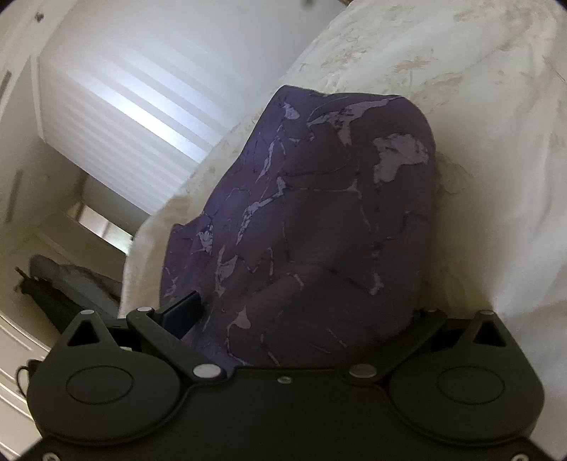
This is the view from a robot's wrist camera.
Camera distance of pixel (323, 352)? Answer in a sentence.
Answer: Pixel (323, 352) sits about 0.083 meters away.
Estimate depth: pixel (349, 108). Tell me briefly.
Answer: Around 0.106 meters.
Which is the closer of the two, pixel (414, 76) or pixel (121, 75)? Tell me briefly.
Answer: pixel (414, 76)
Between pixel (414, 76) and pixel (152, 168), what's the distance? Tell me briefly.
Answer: 1.797 meters
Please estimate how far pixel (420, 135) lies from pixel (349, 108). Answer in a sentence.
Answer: They're about 0.034 meters apart.
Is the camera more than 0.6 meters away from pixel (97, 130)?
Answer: yes
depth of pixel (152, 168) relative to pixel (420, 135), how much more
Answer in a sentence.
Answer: That's about 1.525 meters.
